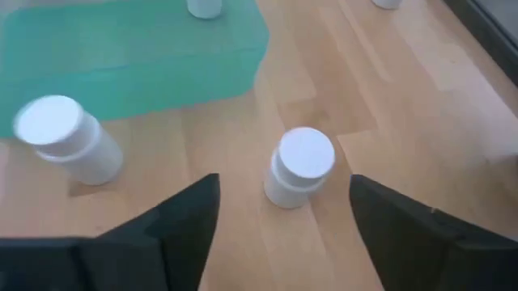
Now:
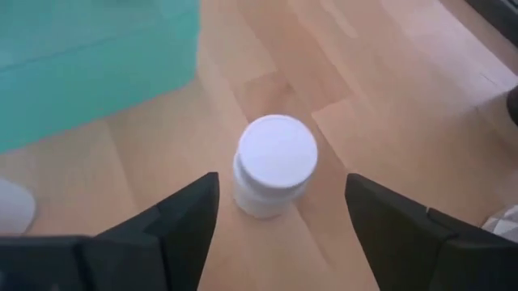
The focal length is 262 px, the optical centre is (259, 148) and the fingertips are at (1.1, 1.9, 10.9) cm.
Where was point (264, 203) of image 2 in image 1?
[288, 190]
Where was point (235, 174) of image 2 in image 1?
[272, 165]
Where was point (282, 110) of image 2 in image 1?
[314, 128]
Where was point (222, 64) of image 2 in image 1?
[274, 84]
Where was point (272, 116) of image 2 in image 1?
[306, 128]
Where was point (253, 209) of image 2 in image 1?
[277, 198]
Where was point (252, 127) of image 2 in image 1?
[291, 133]
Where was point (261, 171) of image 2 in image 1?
[292, 163]
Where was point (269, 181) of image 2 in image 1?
[296, 171]
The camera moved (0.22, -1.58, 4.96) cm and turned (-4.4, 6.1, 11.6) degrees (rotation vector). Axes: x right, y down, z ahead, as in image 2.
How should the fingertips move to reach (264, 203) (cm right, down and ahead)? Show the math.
Same point in image 1: (288, 190)
Lens distortion: small
Corrected for the turn = (288, 190) rotated by (4.4, -6.1, -11.6) degrees = (266, 166)
Parallax in y = 166 - 203 = -37 px
Pixels from centre = 166 - 148 = 18 px
Depth = (focal length * move down - pixels from centre * move ahead) / parallax = (262 * (-1.58) - 18 * 4.96) / (-37) = (-413.96 - 89.28) / (-37) = -503.24 / (-37) = 13.6 cm
Right of the camera = (x - centre x) * depth / focal length = (264 - 259) * 13.6 / 262 = 0.3 cm
Down from the camera = (y - centre y) * depth / focal length = (203 - 148) * 13.6 / 262 = 2.9 cm
From the fingertips = (right, down, depth) - fingertips = (0.3, 2.9, 13.6) - (1.1, 1.9, 10.9) = (-0.8, 1.0, 2.7) cm
Between the fingers? no
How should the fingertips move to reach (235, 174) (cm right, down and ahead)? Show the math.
Same point in image 1: (272, 165)
Lens distortion: small
Corrected for the turn = (272, 165) rotated by (4.4, -6.1, -11.6) degrees = (245, 145)
Parallax in y = 145 - 174 = -29 px
Pixels from centre = 145 - 148 = -3 px
Depth = (focal length * move down - pixels from centre * move ahead) / parallax = (262 * (-1.58) - (-3) * 4.96) / (-29) = (-413.96 - (-14.88)) / (-29) = -399.08 / (-29) = 13.8 cm
Right of the camera = (x - centre x) * depth / focal length = (235 - 259) * 13.8 / 262 = -1.3 cm
Down from the camera = (y - centre y) * depth / focal length = (174 - 148) * 13.8 / 262 = 1.4 cm
From the fingertips = (right, down, depth) - fingertips = (-1.3, 1.4, 13.8) - (1.1, 1.9, 10.9) = (-2.4, -0.5, 2.9) cm
Between the fingers? no
